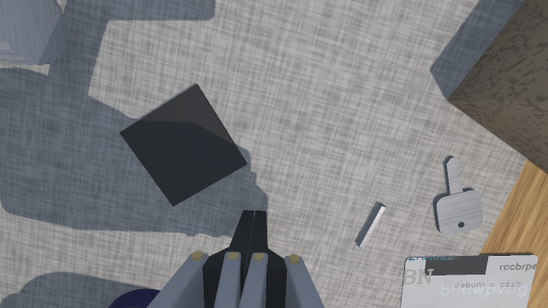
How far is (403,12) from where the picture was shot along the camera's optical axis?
129 mm

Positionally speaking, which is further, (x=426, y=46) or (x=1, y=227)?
(x=1, y=227)

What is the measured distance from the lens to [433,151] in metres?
0.145

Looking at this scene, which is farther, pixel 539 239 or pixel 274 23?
pixel 539 239

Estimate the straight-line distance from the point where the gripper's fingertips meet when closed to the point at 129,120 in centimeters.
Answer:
9.6

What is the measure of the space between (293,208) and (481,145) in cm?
11.7

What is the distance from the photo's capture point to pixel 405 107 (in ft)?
0.457

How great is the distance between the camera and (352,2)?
0.128m

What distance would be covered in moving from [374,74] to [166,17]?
115 mm

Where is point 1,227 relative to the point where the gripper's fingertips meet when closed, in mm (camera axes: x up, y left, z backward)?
(-1, 160, -3)

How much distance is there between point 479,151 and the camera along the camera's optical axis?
145mm

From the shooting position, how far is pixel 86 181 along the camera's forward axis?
0.488 ft

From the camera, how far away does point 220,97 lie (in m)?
0.138

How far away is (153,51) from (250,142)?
71 mm

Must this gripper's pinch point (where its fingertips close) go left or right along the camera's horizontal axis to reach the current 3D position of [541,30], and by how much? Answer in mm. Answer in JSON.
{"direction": "right", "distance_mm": 128}

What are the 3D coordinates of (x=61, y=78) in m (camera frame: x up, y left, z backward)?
(0.042, 0.118, -0.136)

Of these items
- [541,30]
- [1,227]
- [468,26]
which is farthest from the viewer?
[1,227]

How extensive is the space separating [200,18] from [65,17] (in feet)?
0.233

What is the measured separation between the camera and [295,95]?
13.8 centimetres

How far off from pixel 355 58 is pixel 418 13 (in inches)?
1.50

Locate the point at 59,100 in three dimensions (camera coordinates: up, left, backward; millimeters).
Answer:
(30, 121, -138)

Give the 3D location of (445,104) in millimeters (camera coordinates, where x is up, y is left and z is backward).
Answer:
(28, -97, -139)

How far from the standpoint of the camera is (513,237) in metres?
0.159

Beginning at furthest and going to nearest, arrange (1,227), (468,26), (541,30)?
(1,227) → (468,26) → (541,30)

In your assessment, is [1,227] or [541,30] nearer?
[541,30]

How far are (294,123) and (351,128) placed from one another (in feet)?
0.108
